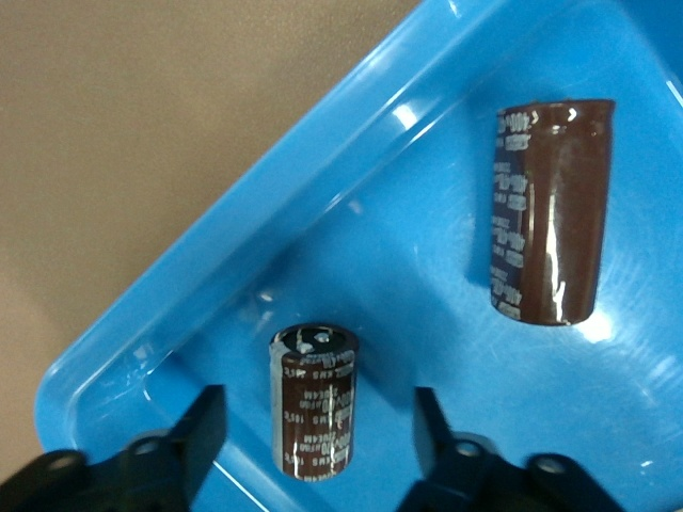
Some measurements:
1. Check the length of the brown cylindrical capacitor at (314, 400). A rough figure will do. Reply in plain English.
Somewhere around 0.05 m.
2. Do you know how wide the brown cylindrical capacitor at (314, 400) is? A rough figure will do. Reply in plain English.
Just about 0.03 m.
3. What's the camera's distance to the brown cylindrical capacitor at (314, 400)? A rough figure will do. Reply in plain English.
I'd say 0.13 m.
